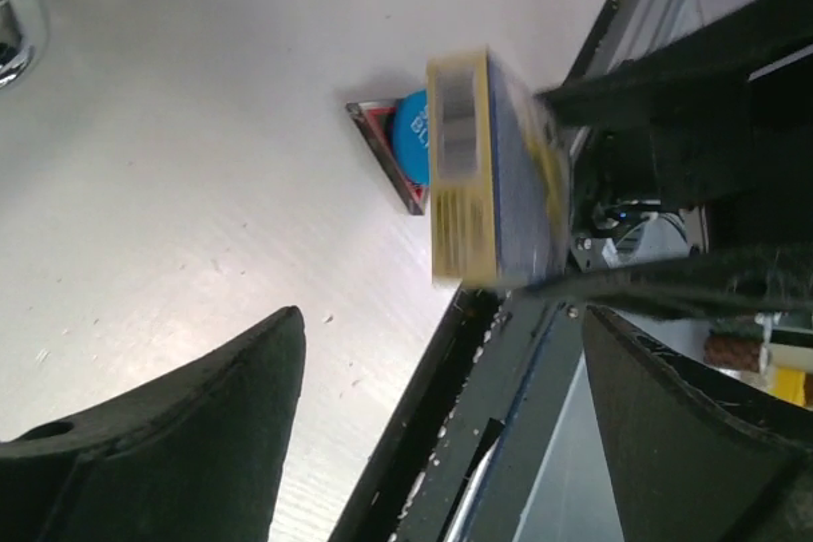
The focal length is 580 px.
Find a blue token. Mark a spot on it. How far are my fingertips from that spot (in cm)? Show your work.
Where the fingertips would meet: pixel (443, 317), depth: about 14.9 cm
Blue token: pixel (409, 126), depth: about 28.6 cm
Ahead = object depth - fingertip depth = 28.6 - 14.9 = 13.7 cm
Right of the fingertips: about -1.8 cm
Down from the fingertips: about -7.8 cm
Total distance = sqrt(ahead^2 + right^2 + down^2) = sqrt(13.7^2 + (-1.8)^2 + (-7.8)^2) = 15.9 cm
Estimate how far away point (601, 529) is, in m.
0.528
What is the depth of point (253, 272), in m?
0.240
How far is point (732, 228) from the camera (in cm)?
22.9
